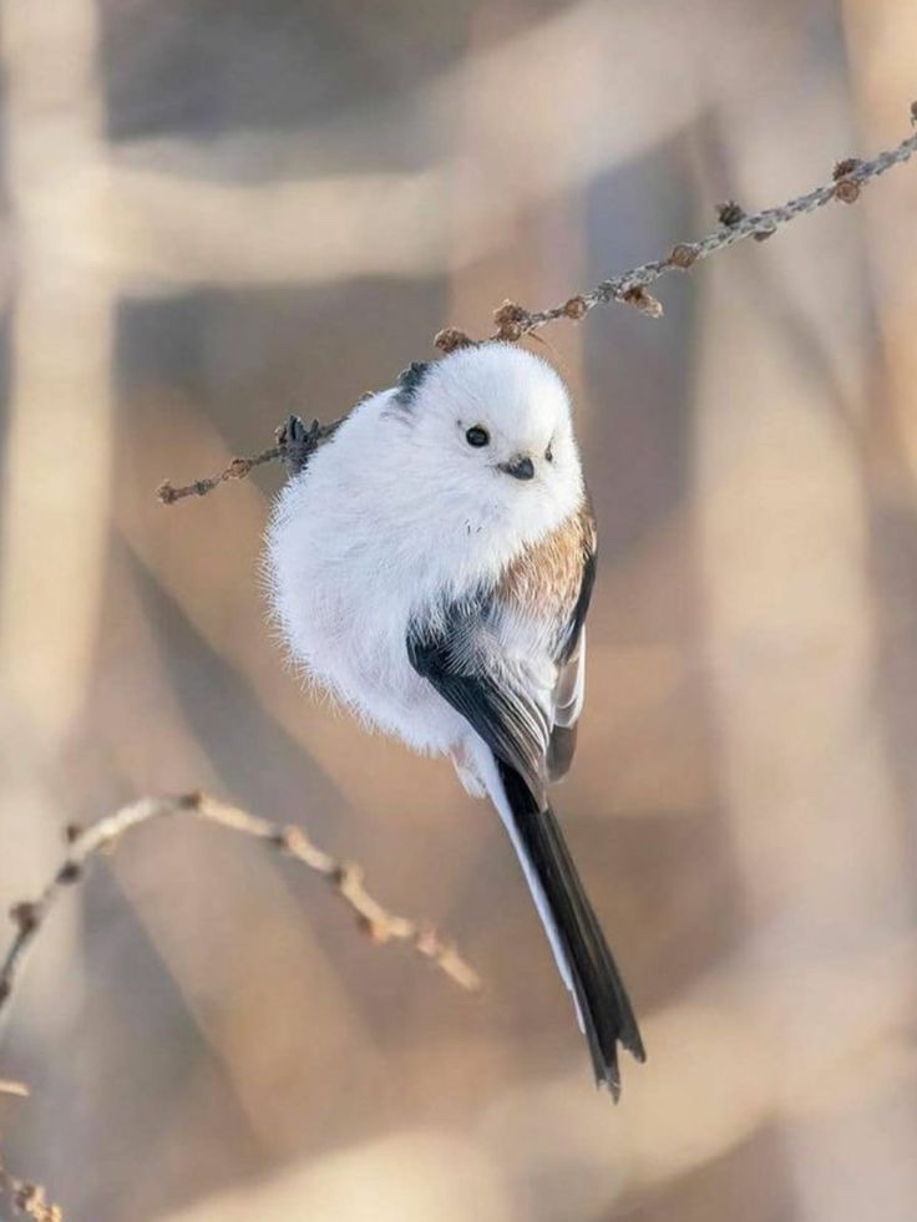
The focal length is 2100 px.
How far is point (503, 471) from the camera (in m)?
0.362
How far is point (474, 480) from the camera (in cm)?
36.4
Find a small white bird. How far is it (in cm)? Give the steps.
Position in the image: (459, 612)
Edge pixels: (403, 375), (614, 1091)
Apparent size = √((614 - 403)² + (1091 - 375)²) = 746 px
Physical size ≈ 13.4 cm
Distance from the camera = focal length · physical size / apparent size = 2100 · 13.4 / 746 = 37.7 cm
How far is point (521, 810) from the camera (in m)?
0.363
